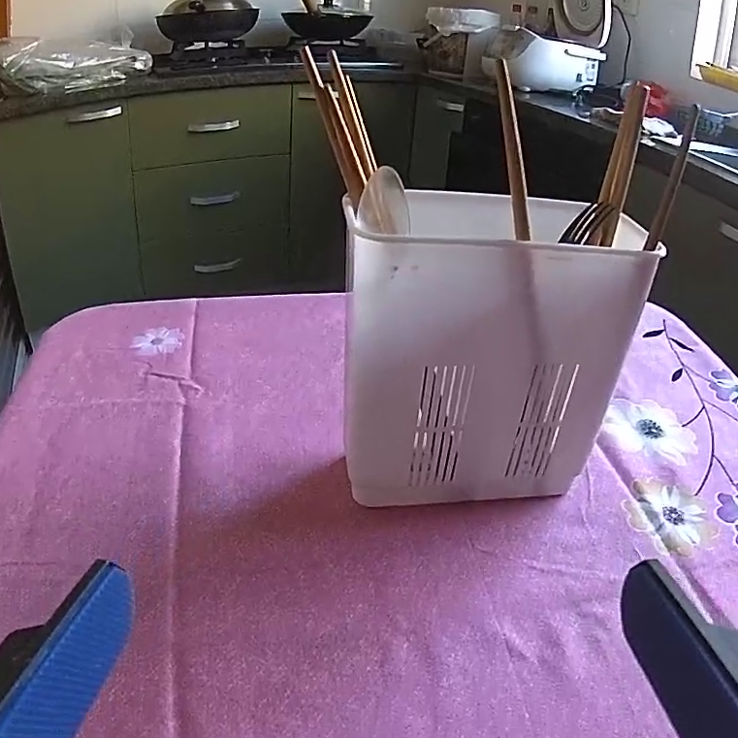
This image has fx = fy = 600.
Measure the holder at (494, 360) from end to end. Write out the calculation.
Actual size ≈ 16.6 cm
Opposite edges: (502, 500), (506, 193)
Size in pixels = sqrt((506 - 502)^2 + (500 - 193)^2) = 307 px
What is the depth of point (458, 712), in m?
0.230
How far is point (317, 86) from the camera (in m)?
0.231
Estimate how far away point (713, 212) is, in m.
0.871
